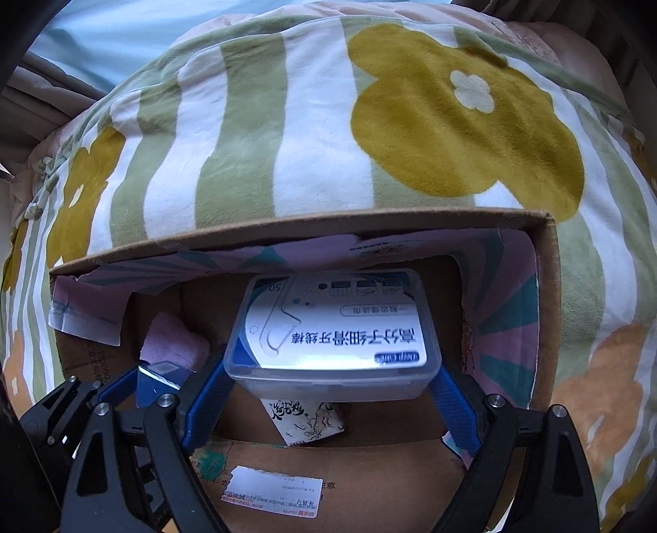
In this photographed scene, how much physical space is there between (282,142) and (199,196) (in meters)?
0.08

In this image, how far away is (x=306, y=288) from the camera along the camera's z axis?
0.11 metres

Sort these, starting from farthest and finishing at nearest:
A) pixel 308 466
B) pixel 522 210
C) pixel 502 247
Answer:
pixel 308 466, pixel 502 247, pixel 522 210

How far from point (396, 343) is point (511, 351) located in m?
0.06

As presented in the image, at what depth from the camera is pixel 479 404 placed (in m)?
0.07

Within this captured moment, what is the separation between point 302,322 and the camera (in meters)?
0.10

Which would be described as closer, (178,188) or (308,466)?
(308,466)

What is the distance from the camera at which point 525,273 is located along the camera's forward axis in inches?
2.97

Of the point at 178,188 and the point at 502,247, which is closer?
the point at 502,247

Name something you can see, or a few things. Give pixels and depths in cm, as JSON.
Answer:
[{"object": "floss box", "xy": [335, 333], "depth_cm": 9.7}]

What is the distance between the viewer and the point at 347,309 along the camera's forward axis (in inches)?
4.09

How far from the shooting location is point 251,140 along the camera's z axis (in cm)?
19.7

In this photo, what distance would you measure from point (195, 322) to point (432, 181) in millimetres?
213

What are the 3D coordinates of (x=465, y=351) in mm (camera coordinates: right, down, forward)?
(90, 48, 145)

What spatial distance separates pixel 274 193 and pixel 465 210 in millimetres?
138

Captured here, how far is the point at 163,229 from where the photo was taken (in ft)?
0.61

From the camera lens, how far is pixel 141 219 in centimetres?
19.0

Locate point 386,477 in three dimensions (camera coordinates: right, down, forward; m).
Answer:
(0.038, 0.129, 0.123)
